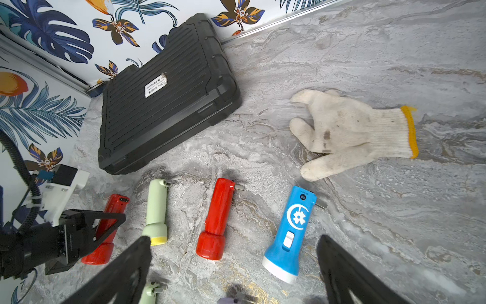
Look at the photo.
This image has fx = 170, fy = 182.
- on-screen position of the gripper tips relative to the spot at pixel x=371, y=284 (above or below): above
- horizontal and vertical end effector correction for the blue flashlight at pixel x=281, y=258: right by 6.0 cm, down by 13.7 cm
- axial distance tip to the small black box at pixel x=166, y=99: 32.0 cm
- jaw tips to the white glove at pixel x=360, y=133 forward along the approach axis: 18.4 cm
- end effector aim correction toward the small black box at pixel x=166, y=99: left by 15.8 cm, up by 1.0 cm
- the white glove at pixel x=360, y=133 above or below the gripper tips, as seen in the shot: above
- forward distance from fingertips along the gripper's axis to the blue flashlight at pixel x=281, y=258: 8.2 cm
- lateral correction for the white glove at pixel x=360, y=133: right
